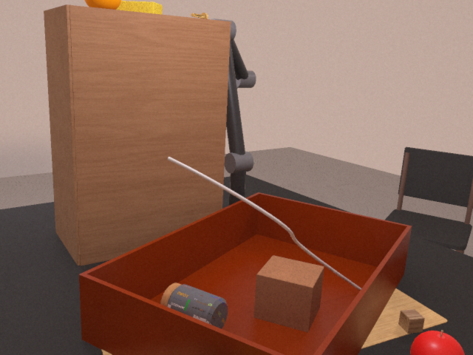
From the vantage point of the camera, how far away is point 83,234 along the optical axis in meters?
1.002

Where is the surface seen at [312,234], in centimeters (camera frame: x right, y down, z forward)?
(19.6, 14.7, 115.5)

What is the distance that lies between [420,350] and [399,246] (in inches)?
10.87

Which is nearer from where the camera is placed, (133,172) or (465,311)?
(465,311)

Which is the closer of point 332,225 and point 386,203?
point 332,225

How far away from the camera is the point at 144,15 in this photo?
0.958 m

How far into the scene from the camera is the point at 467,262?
1.139m

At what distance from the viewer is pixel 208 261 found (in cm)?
104.8

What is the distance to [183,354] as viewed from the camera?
636mm

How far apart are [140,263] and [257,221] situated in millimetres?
463

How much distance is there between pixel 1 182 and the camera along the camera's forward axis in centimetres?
449.3

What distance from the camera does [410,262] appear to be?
1126 millimetres

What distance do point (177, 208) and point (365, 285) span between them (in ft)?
1.738

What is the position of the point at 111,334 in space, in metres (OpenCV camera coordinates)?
(-0.197, 0.248, 0.713)

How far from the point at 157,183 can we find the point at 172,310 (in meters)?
0.477

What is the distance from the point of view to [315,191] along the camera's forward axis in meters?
4.760

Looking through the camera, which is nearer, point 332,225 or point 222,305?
point 222,305
